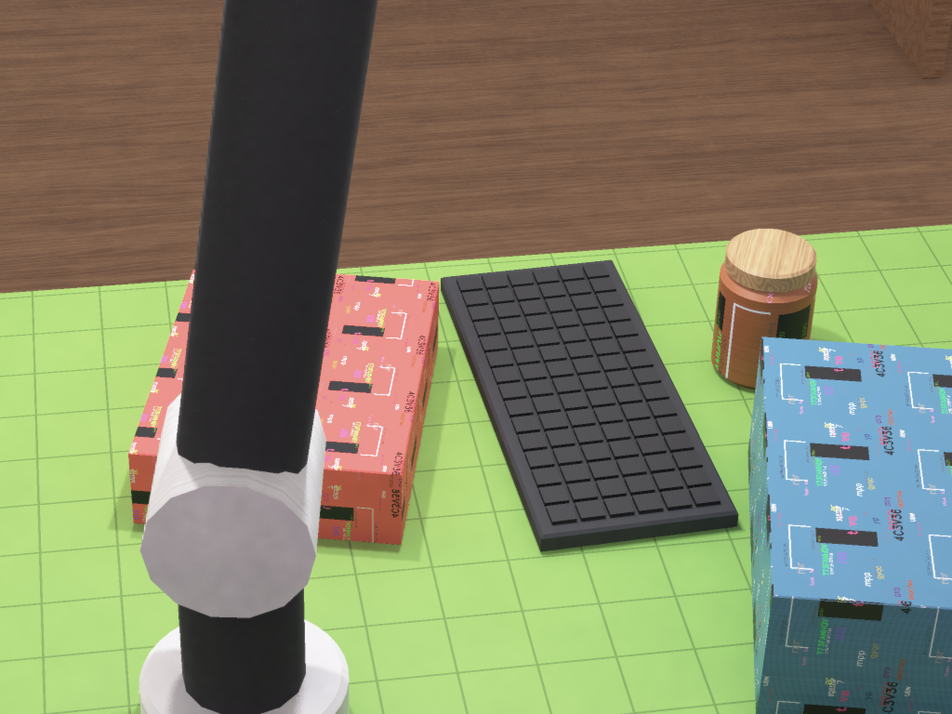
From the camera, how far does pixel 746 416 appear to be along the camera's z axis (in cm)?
157.5

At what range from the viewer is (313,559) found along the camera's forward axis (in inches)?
46.95

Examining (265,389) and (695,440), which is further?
(695,440)

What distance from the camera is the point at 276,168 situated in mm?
1074

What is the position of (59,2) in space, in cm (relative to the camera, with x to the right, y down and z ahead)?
(-70.1, -59.8, 388.7)

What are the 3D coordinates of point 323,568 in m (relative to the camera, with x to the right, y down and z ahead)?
(-0.095, 0.132, 1.435)

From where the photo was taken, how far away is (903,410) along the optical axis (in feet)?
4.670

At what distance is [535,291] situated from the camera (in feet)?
5.454

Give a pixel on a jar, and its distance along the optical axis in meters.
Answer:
(761, 298), 1.552 meters

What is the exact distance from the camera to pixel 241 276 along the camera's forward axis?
43.71 inches

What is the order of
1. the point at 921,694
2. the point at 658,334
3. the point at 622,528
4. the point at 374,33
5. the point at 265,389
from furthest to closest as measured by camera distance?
the point at 374,33 → the point at 658,334 → the point at 622,528 → the point at 921,694 → the point at 265,389

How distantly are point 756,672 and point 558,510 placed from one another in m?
0.178

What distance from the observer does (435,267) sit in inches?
67.55

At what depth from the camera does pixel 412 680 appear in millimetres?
1355

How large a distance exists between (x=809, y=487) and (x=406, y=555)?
260mm

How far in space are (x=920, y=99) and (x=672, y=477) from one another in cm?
232.9

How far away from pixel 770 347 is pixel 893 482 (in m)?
0.149
